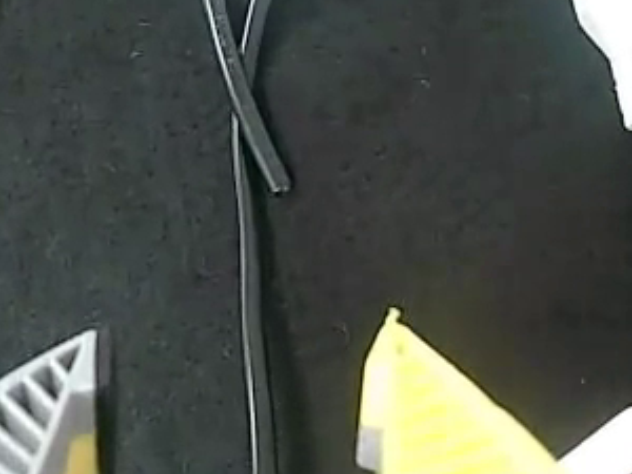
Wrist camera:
1. From the camera's point of view, how much farther is the spot at (363, 255) than the spot at (30, 397)? Tell me briefly.
The spot at (363, 255) sits 3.6 inches further back.
2. Is the spot at (395, 135) less than 4.7 inches out from the lens?
No
3. the spot at (401, 426) or the spot at (247, 441) nearer to camera
Tell me briefly.
The spot at (401, 426) is nearer.
